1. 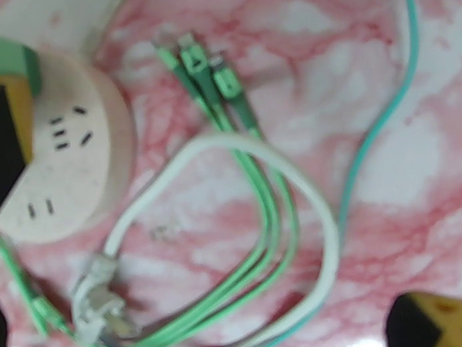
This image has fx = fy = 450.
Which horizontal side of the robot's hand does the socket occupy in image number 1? left
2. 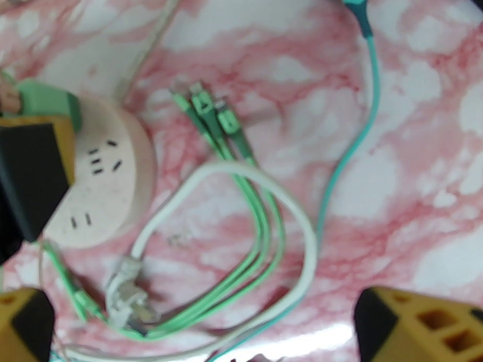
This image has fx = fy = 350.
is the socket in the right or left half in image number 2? left
